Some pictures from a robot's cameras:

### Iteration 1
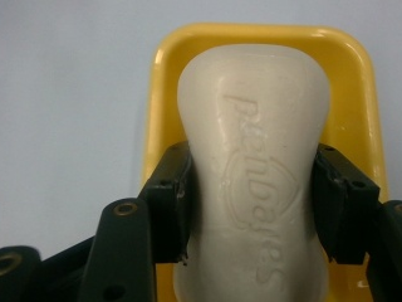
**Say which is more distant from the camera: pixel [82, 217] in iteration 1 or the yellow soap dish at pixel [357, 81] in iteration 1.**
pixel [82, 217] in iteration 1

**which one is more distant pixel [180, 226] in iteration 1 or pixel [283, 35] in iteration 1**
pixel [283, 35] in iteration 1


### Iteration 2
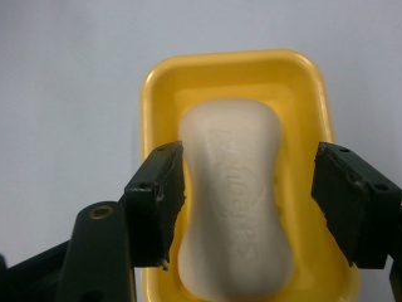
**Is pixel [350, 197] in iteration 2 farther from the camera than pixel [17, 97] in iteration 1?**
no

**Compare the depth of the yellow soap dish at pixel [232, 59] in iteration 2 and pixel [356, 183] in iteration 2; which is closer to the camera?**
pixel [356, 183] in iteration 2

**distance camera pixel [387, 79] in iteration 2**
170 millimetres

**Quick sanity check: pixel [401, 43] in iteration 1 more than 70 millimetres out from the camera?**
yes

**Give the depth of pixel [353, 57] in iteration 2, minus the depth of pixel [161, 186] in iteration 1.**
111 millimetres

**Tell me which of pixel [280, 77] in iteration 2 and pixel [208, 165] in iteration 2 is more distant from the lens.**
pixel [280, 77] in iteration 2

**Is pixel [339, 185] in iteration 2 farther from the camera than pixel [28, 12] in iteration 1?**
no

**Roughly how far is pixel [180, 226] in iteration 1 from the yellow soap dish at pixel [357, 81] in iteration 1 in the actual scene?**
95 millimetres

